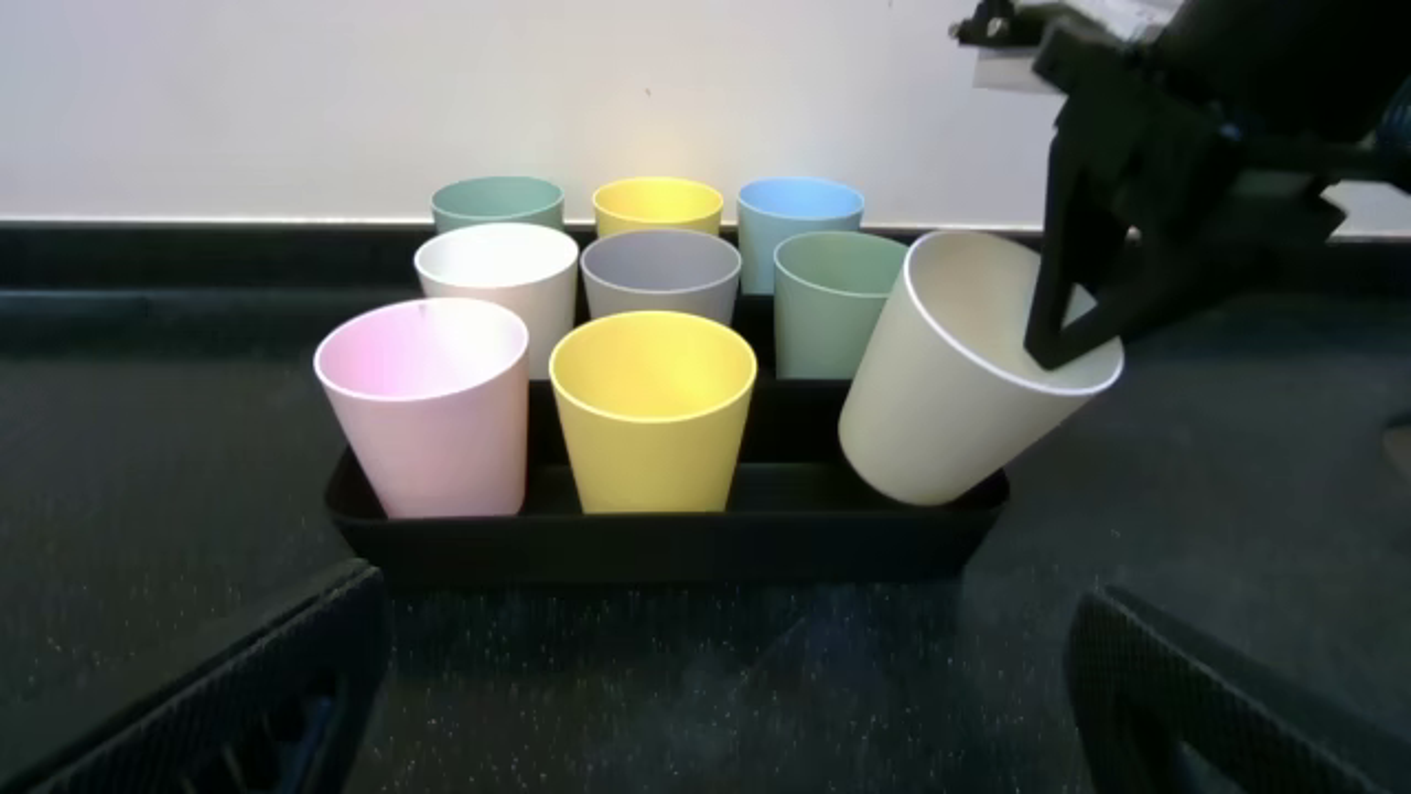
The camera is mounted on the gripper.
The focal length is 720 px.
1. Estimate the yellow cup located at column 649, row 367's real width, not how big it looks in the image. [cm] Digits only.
6.5
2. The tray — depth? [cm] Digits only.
26.4
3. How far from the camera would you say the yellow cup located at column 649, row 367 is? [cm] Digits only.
29.5
